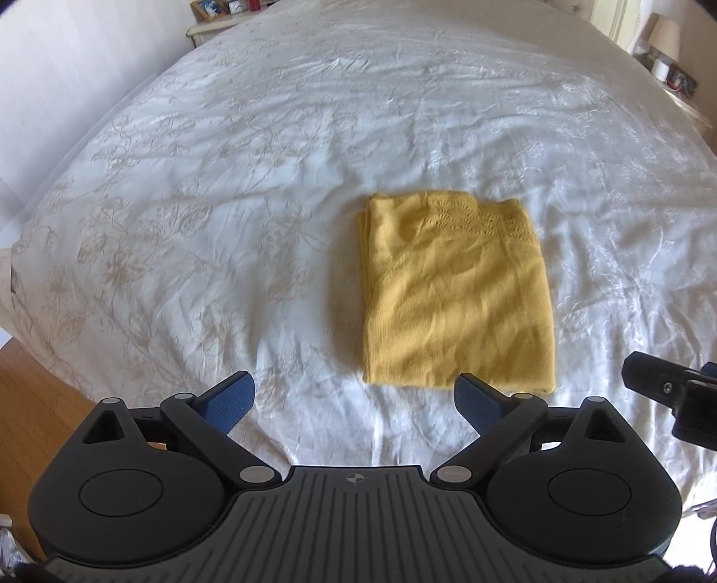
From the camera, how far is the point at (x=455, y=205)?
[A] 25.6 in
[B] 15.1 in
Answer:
B
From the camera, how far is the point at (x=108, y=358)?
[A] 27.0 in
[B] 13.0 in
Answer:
B
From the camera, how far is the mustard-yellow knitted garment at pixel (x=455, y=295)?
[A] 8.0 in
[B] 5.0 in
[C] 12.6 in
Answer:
C
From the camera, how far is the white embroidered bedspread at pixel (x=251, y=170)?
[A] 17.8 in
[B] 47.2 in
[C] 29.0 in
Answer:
A
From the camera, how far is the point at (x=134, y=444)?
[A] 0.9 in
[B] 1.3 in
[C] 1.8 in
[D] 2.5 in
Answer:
D
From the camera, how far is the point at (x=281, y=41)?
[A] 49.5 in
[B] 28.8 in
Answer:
B
